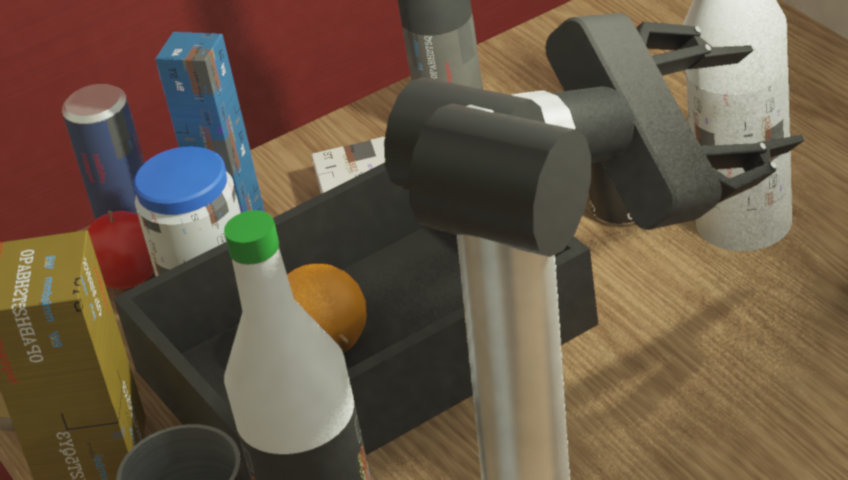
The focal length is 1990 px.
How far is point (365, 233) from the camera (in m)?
1.60
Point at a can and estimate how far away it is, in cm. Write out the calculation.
Pixel: (104, 146)
Endpoints: (89, 86), (124, 210)
Span in the image = √((124 - 89)² + (210 - 86)²) = 129 px
Actual span ≈ 10.7 cm
Depth = focal length · actual span / span in the image = 1990 · 10.7 / 129 = 165.1 cm
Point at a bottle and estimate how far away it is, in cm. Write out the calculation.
Pixel: (286, 371)
Endpoints: (228, 363), (332, 340)
Span in the image = √((332 - 228)² + (363 - 340)²) = 107 px
Actual span ≈ 6.5 cm
Depth = focal length · actual span / span in the image = 1990 · 6.5 / 107 = 120.9 cm
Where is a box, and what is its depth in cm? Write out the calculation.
Pixel: (208, 107)
Endpoints: (175, 132), (241, 116)
Span in the image = √((241 - 175)² + (132 - 116)²) = 68 px
Actual span ≈ 5.4 cm
Depth = focal length · actual span / span in the image = 1990 · 5.4 / 68 = 158.0 cm
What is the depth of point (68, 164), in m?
1.95
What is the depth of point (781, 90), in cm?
147.8
